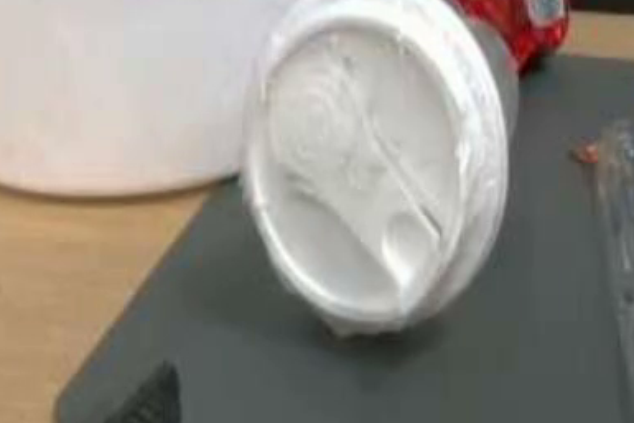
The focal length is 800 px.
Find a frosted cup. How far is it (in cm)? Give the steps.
Position in the image: (384, 150)
Endpoints: (244, 139), (509, 169)
Size in the image = √((509 - 244)² + (169 - 139)²) = 267 px
True size ≈ 8.4 cm
Depth = focal length · true size / size in the image = 800 · 8.4 / 267 = 25.2 cm
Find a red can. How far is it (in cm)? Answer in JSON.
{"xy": [514, 2], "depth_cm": 48.7}
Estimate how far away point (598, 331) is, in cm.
28.7
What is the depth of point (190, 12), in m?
0.33
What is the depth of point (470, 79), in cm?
24.1
